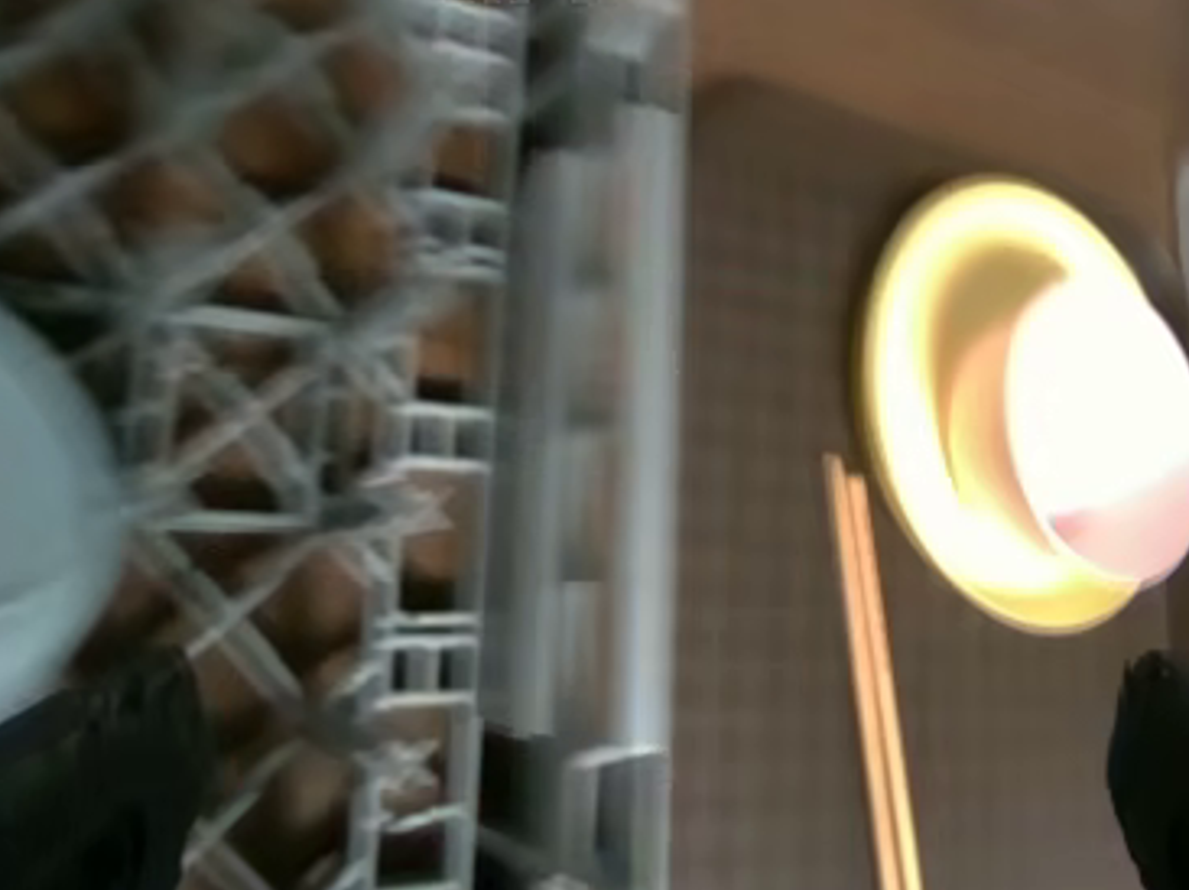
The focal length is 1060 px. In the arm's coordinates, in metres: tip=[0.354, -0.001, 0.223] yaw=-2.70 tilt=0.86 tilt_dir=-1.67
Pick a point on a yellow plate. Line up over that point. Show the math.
Yellow plate: at (998, 238)
Going straight down, the gripper lands at: (217, 637)
Gap right in the image ≈ 0.307 m
Gap up in the image ≈ 0.168 m
Image right, in the arm's axes = (cos(yaw), sin(yaw)) = (cos(-2.70), sin(-2.70)) = (-0.904, -0.427)
Image up, in the arm's axes = (-sin(yaw), cos(yaw)) = (0.427, -0.904)
Move = gap right × image right + gap up × image up = 0.307 × (-0.904, -0.427) + 0.168 × (0.427, -0.904) = (-0.206, -0.283) m
Target = tip + move = (0.354, -0.001) + (-0.206, -0.283) = (0.148, -0.284) m
Length of the move = √((-0.206)² + (-0.283)²) = 0.350 m
Lined up already (within 0.02 m)? 0.350 ≥ 0.02, so no
